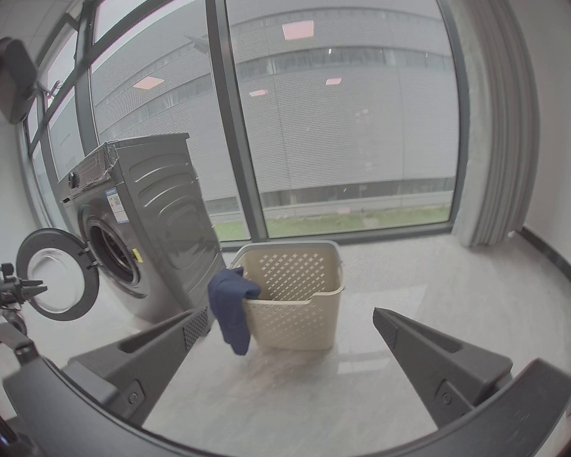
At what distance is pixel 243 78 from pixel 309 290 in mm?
1194

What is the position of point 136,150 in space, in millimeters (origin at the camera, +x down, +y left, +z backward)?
(-233, 460, -422)

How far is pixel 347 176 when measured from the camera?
1053 millimetres

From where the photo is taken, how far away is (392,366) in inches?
18.96

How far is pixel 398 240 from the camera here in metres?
1.11

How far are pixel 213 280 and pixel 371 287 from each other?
73.6cm

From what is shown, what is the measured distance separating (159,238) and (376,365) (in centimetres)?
86.7

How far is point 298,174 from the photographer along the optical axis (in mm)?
1083

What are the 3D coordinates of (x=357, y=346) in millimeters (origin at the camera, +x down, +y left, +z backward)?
(452, -274, -590)

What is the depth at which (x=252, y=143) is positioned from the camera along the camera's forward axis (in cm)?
101.9

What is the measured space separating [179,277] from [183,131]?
945mm

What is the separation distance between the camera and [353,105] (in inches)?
33.49

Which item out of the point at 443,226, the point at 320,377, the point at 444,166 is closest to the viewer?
the point at 320,377

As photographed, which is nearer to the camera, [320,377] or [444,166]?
[320,377]

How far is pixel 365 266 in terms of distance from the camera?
3.181ft

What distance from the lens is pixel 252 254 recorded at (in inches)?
27.78

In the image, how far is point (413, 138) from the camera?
0.88 m

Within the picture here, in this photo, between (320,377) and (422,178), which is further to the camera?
(422,178)

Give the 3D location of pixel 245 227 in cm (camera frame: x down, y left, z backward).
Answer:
(-0.9, 29.6, -130.0)

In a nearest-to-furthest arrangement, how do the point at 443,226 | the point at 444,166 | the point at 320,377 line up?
the point at 320,377 → the point at 444,166 → the point at 443,226

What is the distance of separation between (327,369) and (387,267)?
64.3cm

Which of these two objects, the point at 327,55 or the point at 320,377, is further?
the point at 327,55

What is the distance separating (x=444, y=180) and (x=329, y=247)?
1.07 meters
